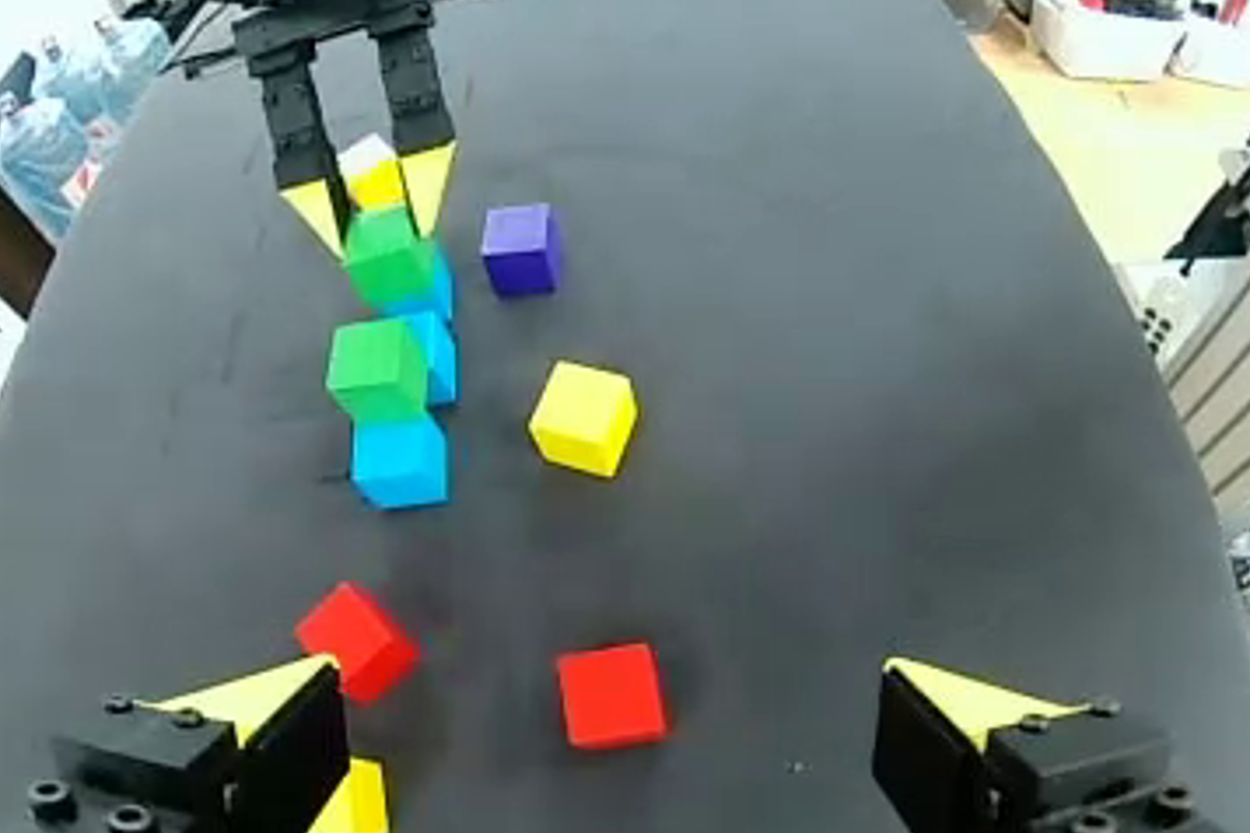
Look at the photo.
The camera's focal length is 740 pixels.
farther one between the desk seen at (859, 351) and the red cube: desk
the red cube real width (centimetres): 3.2
